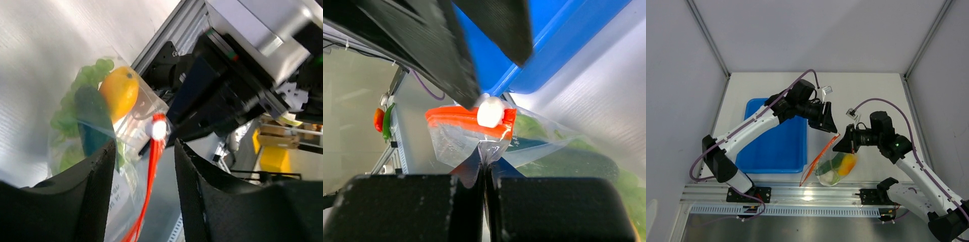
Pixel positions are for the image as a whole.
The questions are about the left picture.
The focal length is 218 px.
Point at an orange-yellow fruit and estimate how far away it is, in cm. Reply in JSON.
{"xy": [118, 92], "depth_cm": 30.2}
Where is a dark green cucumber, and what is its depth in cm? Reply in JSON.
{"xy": [94, 123], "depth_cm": 28.5}
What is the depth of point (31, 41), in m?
0.335
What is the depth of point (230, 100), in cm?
14.9
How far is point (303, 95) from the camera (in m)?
0.408
